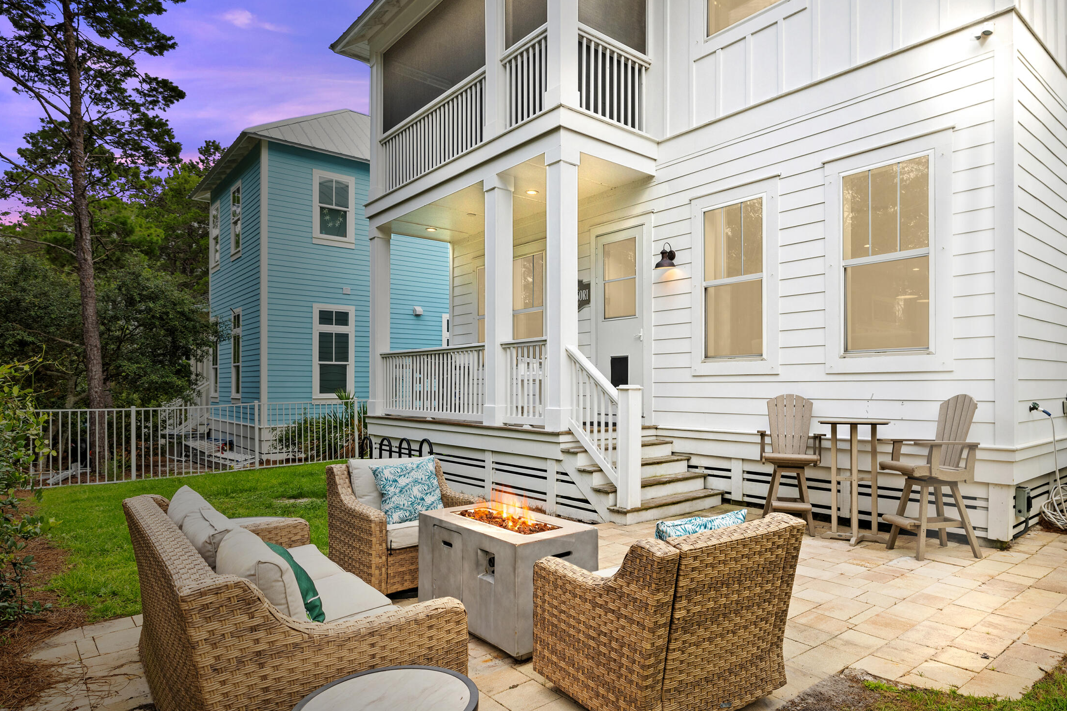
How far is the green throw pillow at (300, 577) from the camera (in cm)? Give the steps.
Edge pixels: (274, 543), (322, 622)
True size ≈ 33.5 cm
Size in pixels = sqrt((322 - 274)^2 + (622 - 543)^2) = 92 px
Focal length ≈ 670 px
Distance from the camera = focal length * true size / size in pixels = 670 * 33.5 / 92 = 244.0 cm
